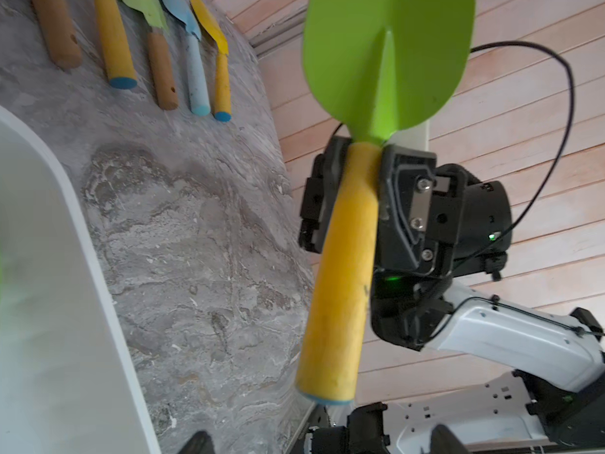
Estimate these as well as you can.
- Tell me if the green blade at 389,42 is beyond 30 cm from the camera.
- No
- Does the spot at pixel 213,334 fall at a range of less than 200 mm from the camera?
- No
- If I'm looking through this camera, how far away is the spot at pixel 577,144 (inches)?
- 24.5 in
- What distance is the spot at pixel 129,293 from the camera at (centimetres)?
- 29.9 cm
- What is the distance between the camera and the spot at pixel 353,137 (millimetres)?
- 152 mm
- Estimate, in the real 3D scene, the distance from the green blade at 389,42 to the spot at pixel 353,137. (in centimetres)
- 4.0 cm
